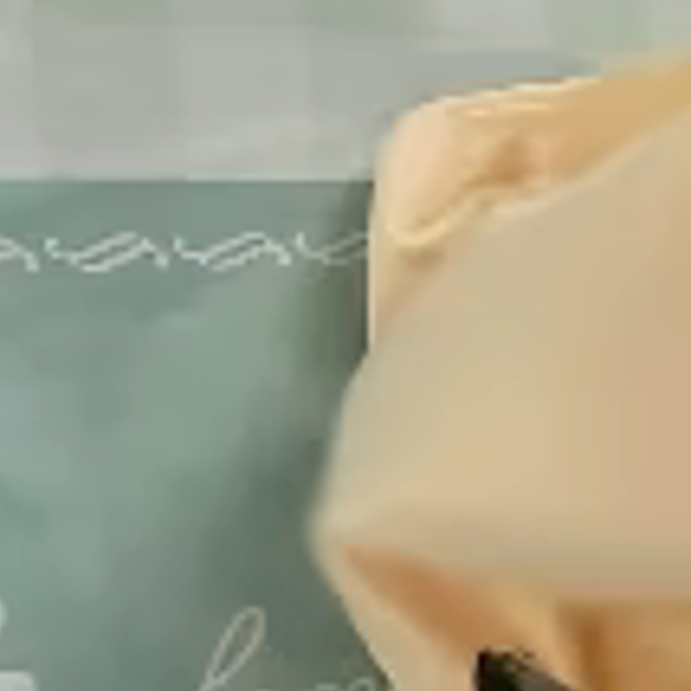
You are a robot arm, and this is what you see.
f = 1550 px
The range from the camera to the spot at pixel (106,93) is 393 mm.
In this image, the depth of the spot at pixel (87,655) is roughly 366 mm.
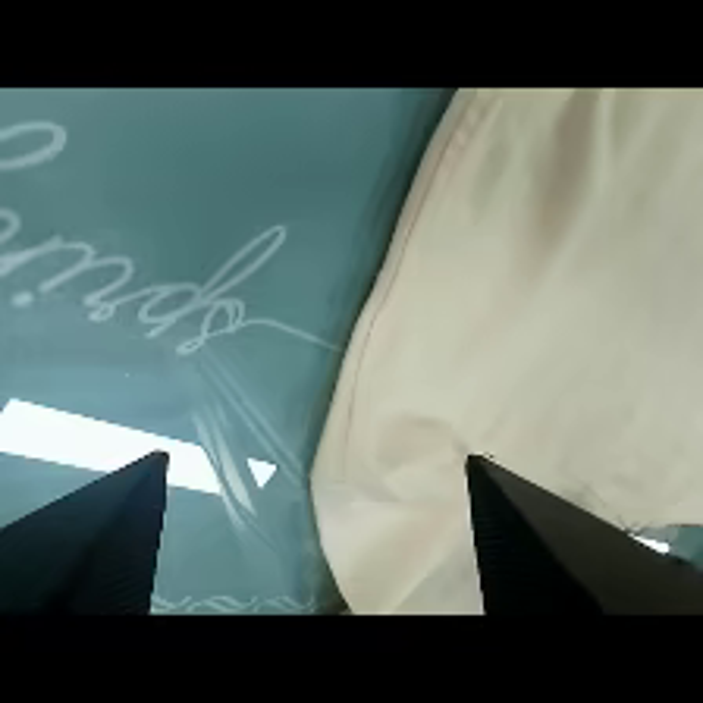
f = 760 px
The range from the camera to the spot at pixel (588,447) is 398 mm.
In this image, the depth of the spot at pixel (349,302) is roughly 241 mm.
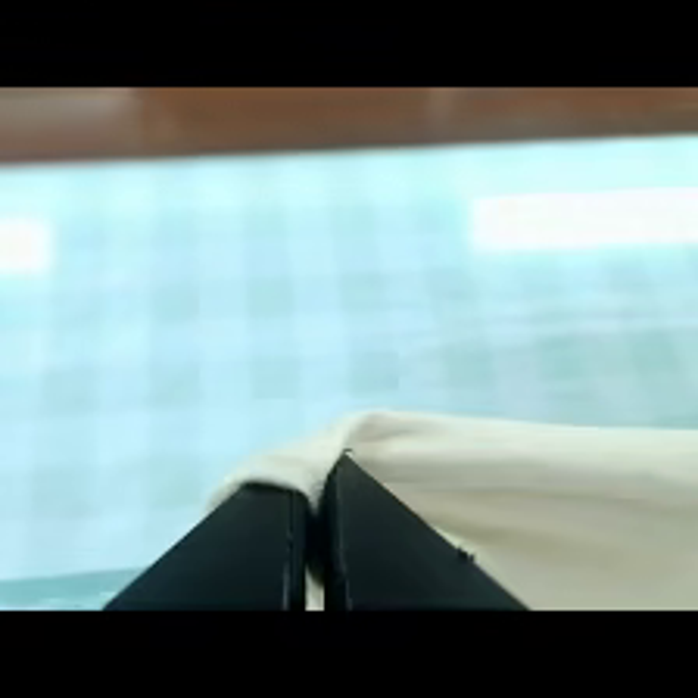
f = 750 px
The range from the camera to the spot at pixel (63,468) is 529 mm.
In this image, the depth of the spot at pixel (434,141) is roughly 683 mm.
